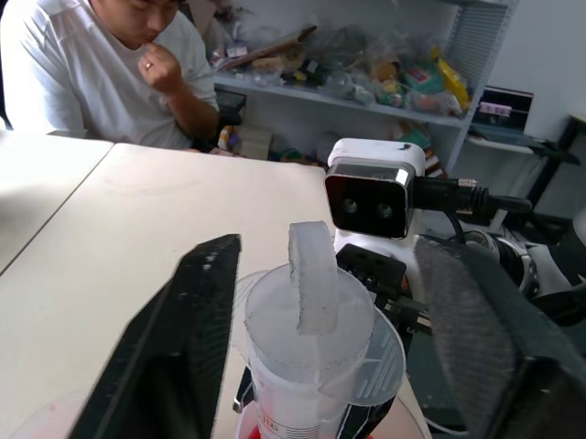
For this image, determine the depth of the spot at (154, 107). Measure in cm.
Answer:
90.9
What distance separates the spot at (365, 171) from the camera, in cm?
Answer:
16.7
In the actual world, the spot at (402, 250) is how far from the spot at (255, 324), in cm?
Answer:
12.6
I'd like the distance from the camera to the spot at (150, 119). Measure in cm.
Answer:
91.8
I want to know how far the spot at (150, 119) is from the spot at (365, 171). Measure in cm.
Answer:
87.8
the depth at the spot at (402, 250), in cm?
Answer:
19.8
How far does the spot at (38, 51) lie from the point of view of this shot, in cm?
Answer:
72.5
